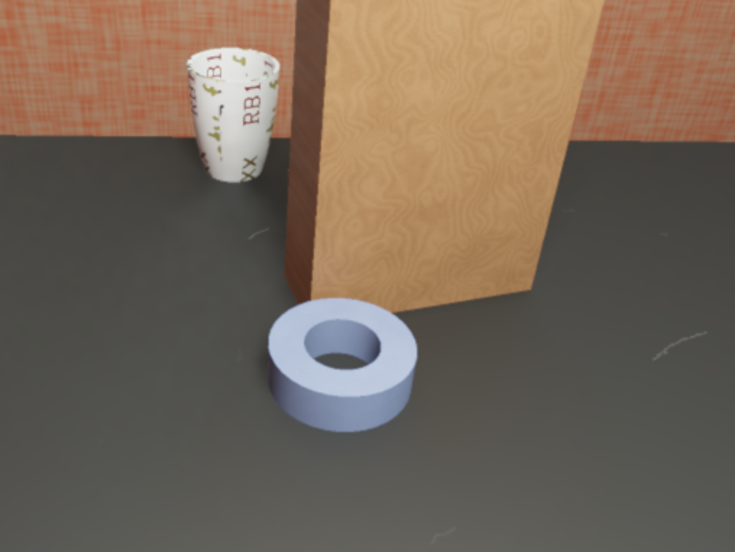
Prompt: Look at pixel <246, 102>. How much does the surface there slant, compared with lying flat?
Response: 88 deg

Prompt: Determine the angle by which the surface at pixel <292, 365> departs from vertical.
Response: 90 deg

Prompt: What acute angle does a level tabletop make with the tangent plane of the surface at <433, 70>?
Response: 90 deg

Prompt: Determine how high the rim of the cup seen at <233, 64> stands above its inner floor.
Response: 6.2 centimetres

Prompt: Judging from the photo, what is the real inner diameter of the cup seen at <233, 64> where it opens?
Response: 4.8 centimetres

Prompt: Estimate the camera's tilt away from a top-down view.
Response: 55 deg

